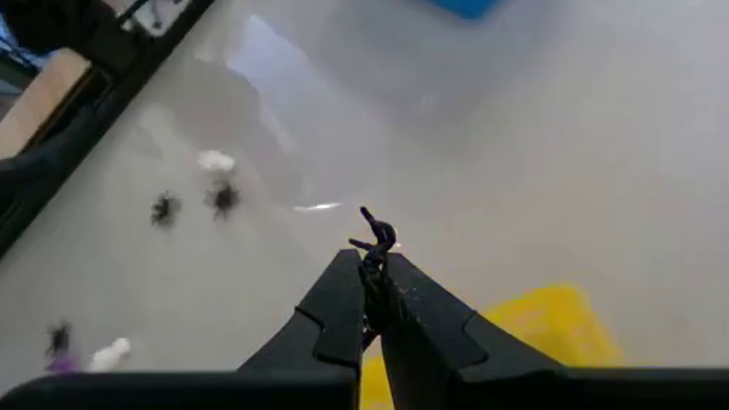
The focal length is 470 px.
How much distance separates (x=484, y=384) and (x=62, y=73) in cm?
57.4

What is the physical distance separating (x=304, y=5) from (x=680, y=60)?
27.3 cm

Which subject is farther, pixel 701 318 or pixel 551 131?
pixel 551 131

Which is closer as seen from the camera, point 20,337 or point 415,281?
point 415,281

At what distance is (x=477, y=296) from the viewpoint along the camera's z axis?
0.863 ft

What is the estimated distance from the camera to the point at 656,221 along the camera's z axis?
23.9 centimetres

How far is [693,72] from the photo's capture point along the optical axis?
25.2 centimetres

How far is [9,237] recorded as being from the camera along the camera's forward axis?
18.08 inches

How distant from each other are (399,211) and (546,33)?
5.61 inches

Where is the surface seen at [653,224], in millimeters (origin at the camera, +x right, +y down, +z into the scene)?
(143, 10, 239)

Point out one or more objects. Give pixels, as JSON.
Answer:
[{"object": "yellow basket", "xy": [528, 331]}]

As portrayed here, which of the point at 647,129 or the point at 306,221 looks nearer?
the point at 647,129

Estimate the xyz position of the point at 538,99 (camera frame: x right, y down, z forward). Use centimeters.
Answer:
(10.3, -6.3, 28.3)

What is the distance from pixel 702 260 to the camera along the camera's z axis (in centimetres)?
22.7

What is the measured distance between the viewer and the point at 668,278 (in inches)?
9.05

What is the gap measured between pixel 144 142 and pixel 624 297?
0.40 meters

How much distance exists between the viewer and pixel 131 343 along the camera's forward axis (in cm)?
35.7

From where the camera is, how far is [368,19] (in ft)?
1.17
